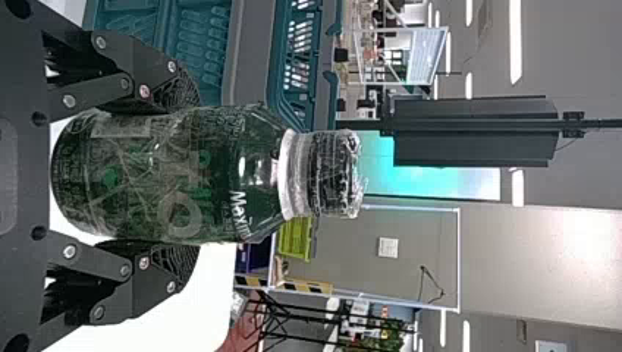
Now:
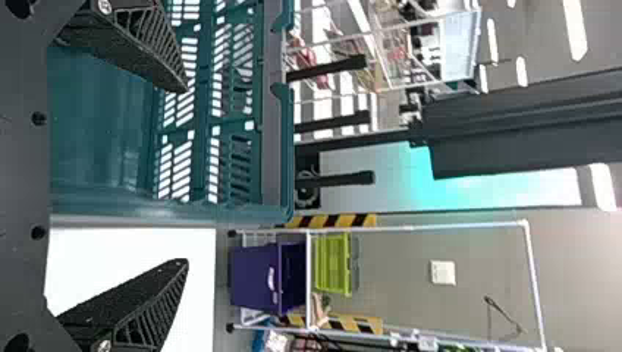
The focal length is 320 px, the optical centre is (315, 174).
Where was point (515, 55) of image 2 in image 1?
[466, 70]
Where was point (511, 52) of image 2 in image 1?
[462, 67]
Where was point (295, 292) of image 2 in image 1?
[260, 256]
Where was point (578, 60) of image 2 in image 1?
[513, 84]
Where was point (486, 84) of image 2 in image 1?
[436, 92]
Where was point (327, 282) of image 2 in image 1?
[290, 248]
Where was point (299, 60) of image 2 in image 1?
hidden
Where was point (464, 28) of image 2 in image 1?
[432, 41]
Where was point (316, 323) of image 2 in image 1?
[275, 282]
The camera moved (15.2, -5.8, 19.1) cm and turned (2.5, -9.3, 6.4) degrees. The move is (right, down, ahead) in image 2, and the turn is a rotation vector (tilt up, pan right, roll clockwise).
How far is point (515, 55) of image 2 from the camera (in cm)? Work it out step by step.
Same point in image 1: (466, 70)
Lens distortion: small
With the camera's turn undone = (466, 70) rotated by (-2.5, 9.3, -6.4) degrees = (519, 56)
Disparity in x = 519 − 515 = 4 px, too small to triangulate
Estimated depth ≈ 543.2 cm
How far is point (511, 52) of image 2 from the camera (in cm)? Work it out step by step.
Same point in image 1: (462, 67)
Lens distortion: small
With the camera's turn undone = (462, 67) rotated by (-2.5, 9.3, -6.4) degrees = (514, 54)
Disparity in x = 514 − 511 = 3 px, too small to triangulate
Estimated depth ≈ 558.0 cm
